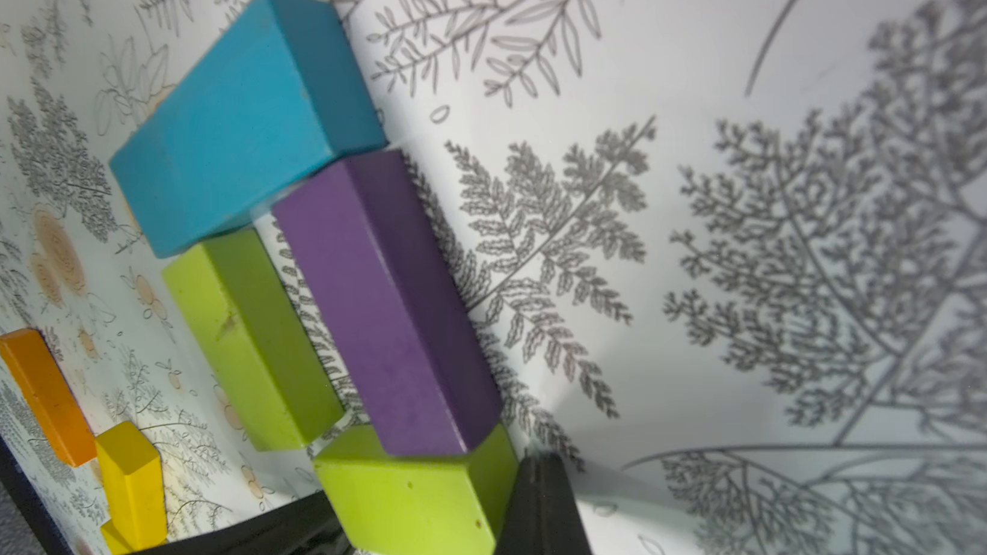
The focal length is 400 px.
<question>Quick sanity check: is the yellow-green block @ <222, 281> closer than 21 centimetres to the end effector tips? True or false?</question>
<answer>true</answer>
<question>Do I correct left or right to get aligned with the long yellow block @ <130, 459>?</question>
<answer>left</answer>
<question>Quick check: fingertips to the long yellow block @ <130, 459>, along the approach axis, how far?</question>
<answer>7.9 centimetres</answer>
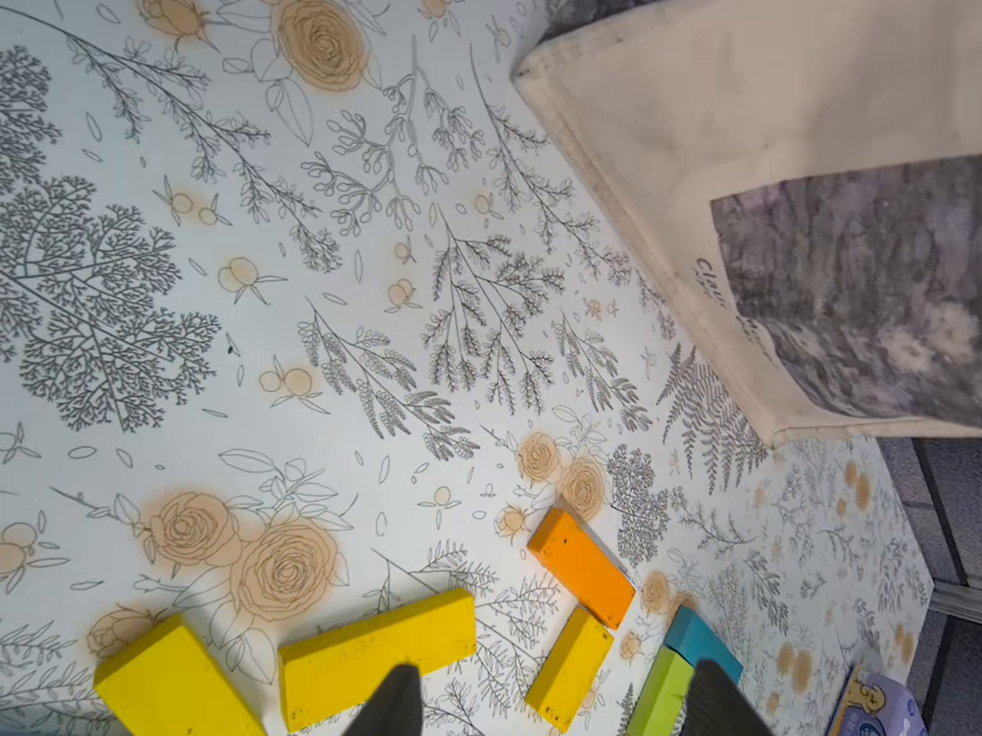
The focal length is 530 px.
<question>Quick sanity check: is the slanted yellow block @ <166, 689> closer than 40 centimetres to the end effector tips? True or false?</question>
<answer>true</answer>
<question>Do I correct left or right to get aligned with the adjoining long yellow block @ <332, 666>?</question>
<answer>left</answer>
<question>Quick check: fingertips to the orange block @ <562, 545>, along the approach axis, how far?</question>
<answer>17.7 centimetres</answer>
